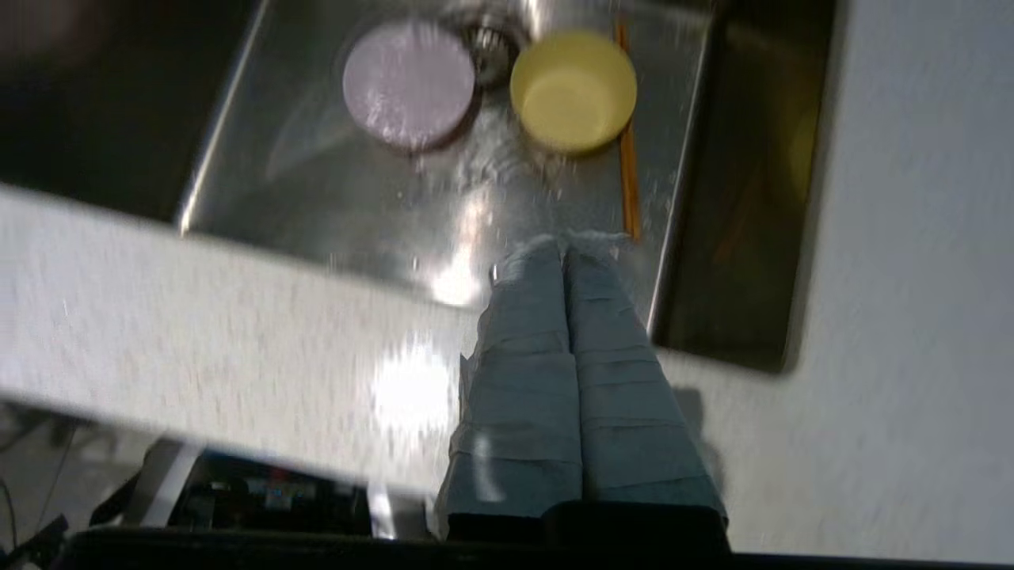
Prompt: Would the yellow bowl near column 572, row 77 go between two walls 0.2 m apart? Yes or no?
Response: Yes

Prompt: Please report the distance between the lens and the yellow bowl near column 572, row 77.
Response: It's 519 mm away.

